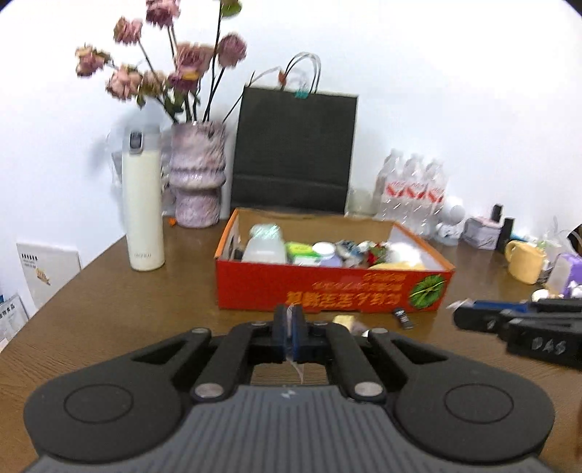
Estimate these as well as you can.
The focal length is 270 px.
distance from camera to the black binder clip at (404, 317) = 34 cm.
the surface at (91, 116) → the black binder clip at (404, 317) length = 91 cm.
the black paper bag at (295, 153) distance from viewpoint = 56 cm.
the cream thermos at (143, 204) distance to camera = 36 cm.
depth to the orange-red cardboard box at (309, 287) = 33 cm.
